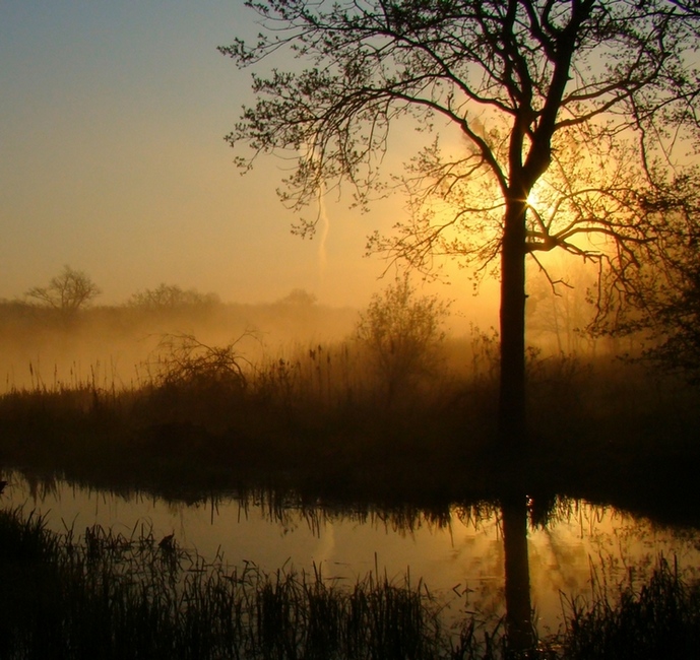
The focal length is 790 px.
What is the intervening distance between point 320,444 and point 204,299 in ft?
212

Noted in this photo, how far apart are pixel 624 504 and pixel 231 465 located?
655 cm

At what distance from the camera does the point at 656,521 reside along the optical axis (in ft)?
31.9

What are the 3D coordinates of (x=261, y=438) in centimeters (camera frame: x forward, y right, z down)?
(1472, -165, 202)

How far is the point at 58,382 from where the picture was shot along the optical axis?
22969 millimetres

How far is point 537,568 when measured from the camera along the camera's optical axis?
25.9 feet

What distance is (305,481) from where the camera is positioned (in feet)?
41.0

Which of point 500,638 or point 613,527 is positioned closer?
point 500,638

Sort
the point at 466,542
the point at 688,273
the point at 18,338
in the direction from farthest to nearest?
the point at 18,338 > the point at 688,273 > the point at 466,542

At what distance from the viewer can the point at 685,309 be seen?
40.8ft

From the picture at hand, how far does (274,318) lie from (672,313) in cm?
6306

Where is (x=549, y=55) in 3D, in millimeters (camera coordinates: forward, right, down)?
(13258, 3345, -4617)

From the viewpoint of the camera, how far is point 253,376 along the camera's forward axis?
1848 centimetres

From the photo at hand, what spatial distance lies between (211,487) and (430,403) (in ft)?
18.0

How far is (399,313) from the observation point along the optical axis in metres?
19.0

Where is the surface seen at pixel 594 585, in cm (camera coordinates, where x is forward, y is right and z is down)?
(705, 219, 228)

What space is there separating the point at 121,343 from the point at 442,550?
57745mm

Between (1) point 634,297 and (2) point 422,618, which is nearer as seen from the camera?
(2) point 422,618

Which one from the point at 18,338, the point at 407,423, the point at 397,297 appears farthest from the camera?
the point at 18,338

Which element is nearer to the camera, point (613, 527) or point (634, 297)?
point (613, 527)

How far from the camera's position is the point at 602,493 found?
37.2ft

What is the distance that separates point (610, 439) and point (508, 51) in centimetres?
685

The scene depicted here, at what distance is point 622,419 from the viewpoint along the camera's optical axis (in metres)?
14.4
